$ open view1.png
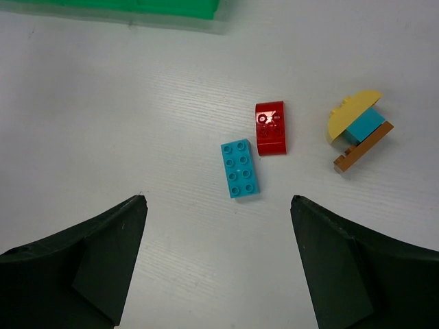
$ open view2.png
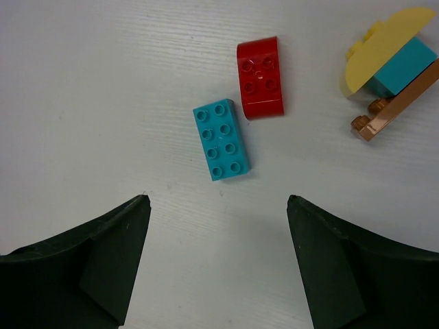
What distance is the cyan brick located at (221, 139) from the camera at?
22 cm
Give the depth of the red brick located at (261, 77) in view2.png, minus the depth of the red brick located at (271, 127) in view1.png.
-9 cm
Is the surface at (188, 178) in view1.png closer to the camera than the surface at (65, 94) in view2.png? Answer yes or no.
no
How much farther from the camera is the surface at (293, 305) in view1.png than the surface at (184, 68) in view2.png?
5 cm
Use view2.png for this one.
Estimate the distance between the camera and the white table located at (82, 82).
27 cm
